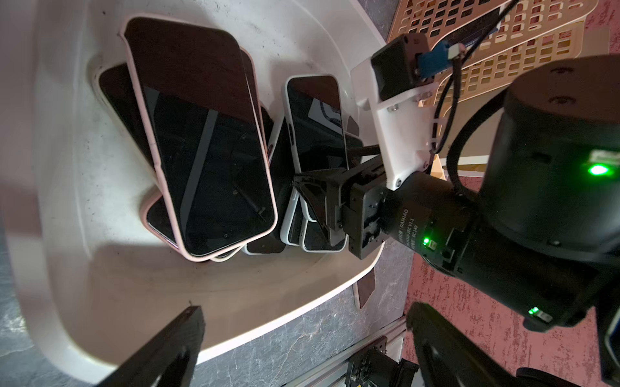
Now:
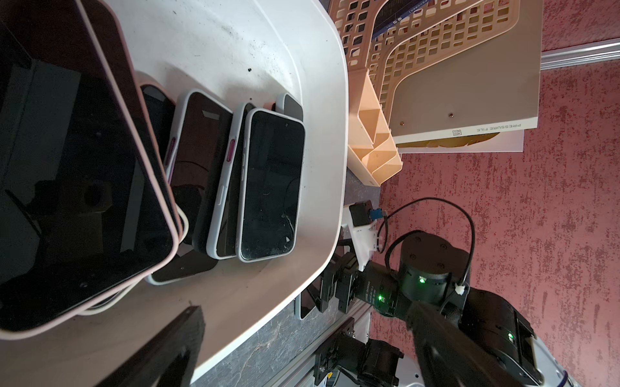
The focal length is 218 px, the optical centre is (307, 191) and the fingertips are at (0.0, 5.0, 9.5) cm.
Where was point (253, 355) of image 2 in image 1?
[298, 341]
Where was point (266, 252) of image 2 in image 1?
[322, 247]
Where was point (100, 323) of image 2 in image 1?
[209, 275]
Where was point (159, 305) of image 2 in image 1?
[244, 272]
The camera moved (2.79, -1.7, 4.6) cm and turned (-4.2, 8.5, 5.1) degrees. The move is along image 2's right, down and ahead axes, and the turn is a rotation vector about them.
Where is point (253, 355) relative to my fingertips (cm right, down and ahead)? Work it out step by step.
Same point in image 1: (298, 341)
Lens distortion: small
Without the rotation = (298, 341) rotated by (4.2, -8.5, -5.1) degrees = (279, 322)
Parallax in y = 322 − 355 = -33 px
Pixels from centre = 322 − 191 = 131 px
Depth = (focal length × move down − pixels from centre × move ahead) / parallax = (218 × (-1.7) − 131 × 4.6) / (-33) = (-370.6 − 602.6) / (-33) = -973.2 / (-33) = 29.5 cm
Right of the camera ≈ -7.4 cm
Down from the camera ≈ 20.9 cm
Offset = (right, down, depth) − fingertips = (-7.4, 20.9, 29.5) − (0.0, 5.0, 9.5) = (-7.4, 15.9, 20.0) cm
Between the fingers? no
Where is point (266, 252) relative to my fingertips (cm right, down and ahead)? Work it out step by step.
Same point in image 1: (322, 247)
Lens distortion: small
Without the rotation = (322, 247) rotated by (4.2, -8.5, -5.1) degrees = (294, 230)
Parallax in x = 294 − 266 = 28 px
Pixels from centre = 294 − 307 = -13 px
Depth = (focal length × move right − pixels from centre × move ahead) / parallax = (218 × 2.79 − (-13) × 4.6) / 28 = (608.22 − (-59.8)) / 28 = 668.02 / 28 = 23.9 cm
Right of the camera ≈ -4.5 cm
Down from the camera ≈ 6.3 cm
Offset = (right, down, depth) − fingertips = (-4.5, 6.3, 23.9) − (0.0, 5.0, 9.5) = (-4.5, 1.3, 14.4) cm
Between the fingers? no
